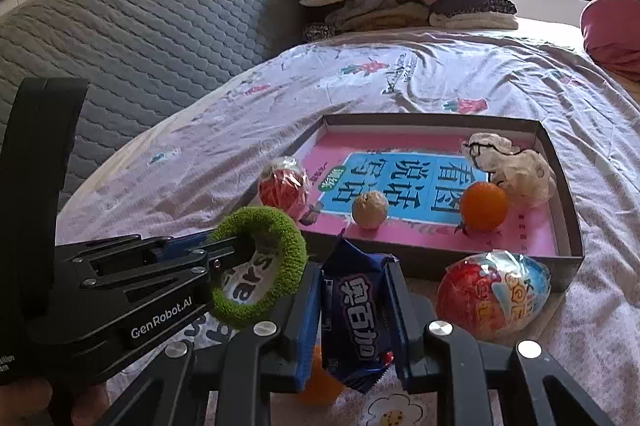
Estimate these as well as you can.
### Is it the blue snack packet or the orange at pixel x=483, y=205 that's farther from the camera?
orange

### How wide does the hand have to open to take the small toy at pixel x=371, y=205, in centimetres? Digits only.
3.0

